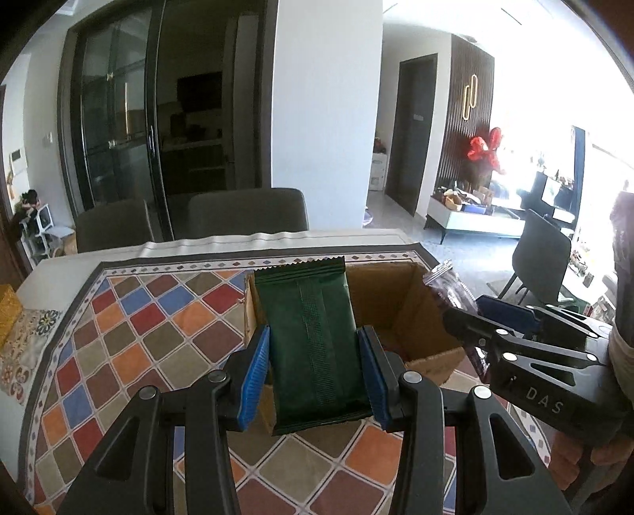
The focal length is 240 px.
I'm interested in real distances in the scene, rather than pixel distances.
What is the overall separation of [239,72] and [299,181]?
80.6cm

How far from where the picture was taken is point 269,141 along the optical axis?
1180 millimetres

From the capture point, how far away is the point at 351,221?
5.178 feet

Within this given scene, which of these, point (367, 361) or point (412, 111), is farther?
point (412, 111)

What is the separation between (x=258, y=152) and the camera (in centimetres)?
124.6

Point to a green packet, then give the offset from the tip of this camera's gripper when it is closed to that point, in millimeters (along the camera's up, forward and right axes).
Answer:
(315, 349), offset (-5, -14, 1)

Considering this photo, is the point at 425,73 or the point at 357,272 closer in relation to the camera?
the point at 357,272

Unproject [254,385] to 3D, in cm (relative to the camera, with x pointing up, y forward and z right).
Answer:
(-4.5, 8.5, -2.3)

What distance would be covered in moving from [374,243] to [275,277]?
22.93 inches

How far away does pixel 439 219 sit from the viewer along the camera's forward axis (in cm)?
222.2

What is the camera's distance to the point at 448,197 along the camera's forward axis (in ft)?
6.70

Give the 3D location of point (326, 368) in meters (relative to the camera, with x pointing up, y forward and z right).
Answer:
(-0.048, 0.112, 0.006)

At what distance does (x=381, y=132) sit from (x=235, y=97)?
2.82 metres

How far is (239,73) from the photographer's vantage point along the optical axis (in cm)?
104.9

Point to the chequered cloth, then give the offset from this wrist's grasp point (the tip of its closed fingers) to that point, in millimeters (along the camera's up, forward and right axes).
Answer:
[159,337], offset (-87, 230, -277)

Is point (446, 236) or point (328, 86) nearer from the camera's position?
point (328, 86)

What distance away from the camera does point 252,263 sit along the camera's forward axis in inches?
22.27

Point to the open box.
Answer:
(400, 305)

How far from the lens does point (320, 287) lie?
0.13 meters

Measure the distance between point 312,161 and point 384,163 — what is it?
7.933 ft
